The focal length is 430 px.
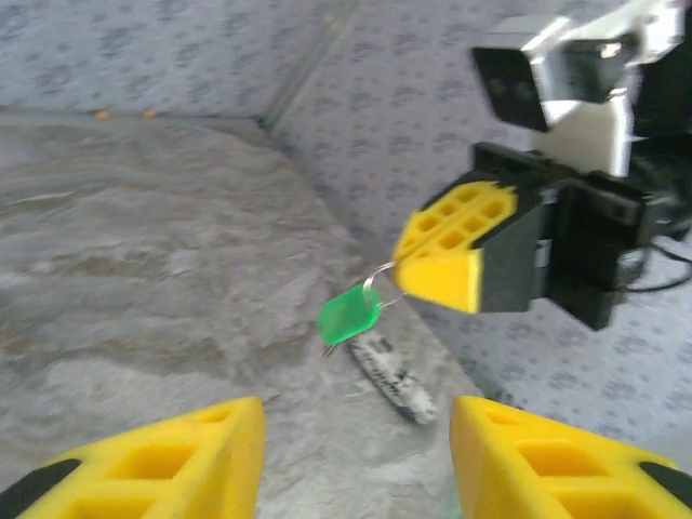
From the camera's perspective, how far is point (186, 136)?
0.674 meters

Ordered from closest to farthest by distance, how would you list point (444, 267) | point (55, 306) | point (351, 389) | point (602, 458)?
1. point (602, 458)
2. point (444, 267)
3. point (55, 306)
4. point (351, 389)

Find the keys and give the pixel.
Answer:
(348, 315)

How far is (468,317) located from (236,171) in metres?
0.502

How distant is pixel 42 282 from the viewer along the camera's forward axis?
397mm

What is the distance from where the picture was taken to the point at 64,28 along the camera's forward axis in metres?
0.482

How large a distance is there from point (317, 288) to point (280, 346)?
13.9 centimetres

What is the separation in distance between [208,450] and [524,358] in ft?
2.655

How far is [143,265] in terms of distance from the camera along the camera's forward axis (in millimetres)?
478

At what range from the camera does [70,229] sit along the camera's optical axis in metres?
0.449

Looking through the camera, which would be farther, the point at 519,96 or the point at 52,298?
the point at 52,298

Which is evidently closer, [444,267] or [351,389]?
[444,267]

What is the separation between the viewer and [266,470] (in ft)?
1.380

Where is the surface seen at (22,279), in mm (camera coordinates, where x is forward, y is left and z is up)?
(387, 304, -18)

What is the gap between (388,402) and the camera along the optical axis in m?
0.590

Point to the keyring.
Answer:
(381, 283)

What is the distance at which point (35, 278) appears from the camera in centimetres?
39.5

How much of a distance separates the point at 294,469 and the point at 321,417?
7.4cm

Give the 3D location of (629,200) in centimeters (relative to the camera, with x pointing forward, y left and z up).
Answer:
(17.5, -11.6, 2.5)
